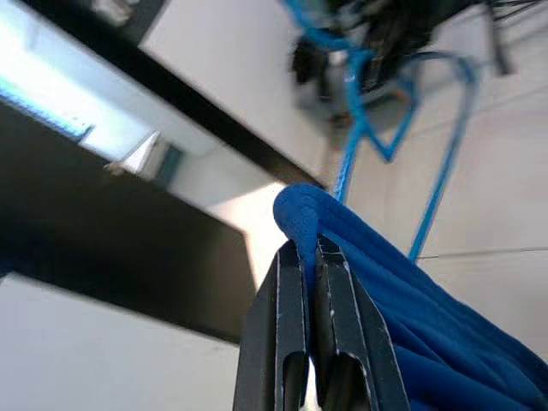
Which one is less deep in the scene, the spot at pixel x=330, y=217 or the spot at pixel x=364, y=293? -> Pretty sure it's the spot at pixel x=364, y=293.
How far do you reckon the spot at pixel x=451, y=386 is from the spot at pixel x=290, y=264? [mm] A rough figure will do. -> 65 millimetres or so.
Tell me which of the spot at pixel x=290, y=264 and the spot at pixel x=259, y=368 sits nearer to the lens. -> The spot at pixel x=259, y=368 is nearer the lens.
